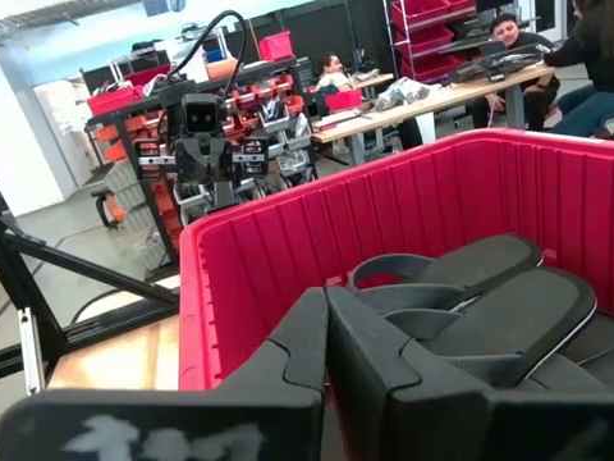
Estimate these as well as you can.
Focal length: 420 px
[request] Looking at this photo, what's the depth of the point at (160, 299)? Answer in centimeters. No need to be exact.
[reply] 71 cm
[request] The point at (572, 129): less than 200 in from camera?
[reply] yes
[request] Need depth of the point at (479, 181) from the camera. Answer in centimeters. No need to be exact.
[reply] 54 cm
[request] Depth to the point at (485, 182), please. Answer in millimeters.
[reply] 535 mm
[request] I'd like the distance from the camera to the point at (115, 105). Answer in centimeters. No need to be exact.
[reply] 233 cm
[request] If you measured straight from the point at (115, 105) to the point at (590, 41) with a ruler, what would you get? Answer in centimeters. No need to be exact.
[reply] 244 cm
